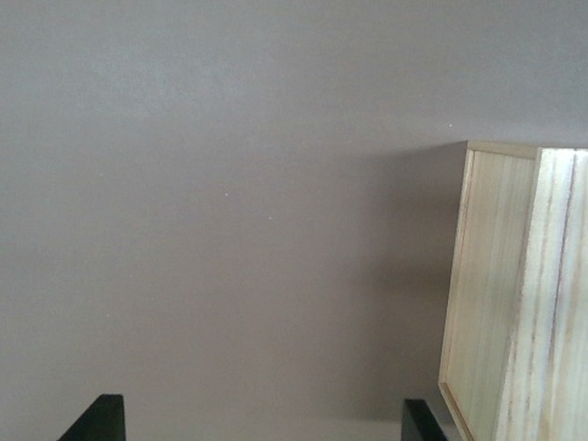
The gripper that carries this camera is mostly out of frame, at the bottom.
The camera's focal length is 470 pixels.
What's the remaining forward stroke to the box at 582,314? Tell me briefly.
Approx. 10.2 inches.
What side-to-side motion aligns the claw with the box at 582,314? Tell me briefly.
Roughly 10.7 inches right for the box at 582,314.
